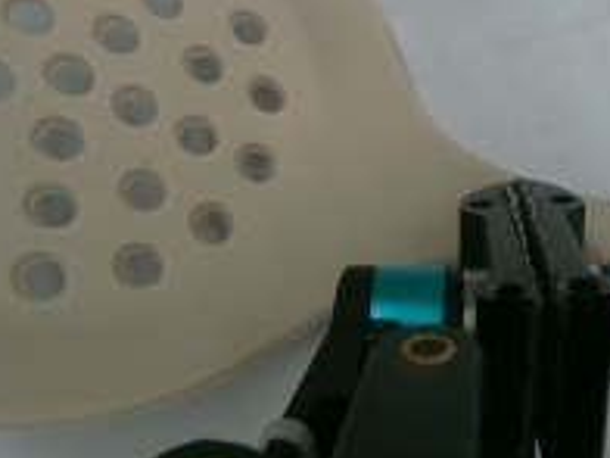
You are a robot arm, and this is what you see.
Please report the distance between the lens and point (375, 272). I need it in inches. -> 3.3 in
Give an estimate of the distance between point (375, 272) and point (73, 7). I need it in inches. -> 2.8 in
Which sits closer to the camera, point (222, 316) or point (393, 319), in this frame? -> Point (393, 319)
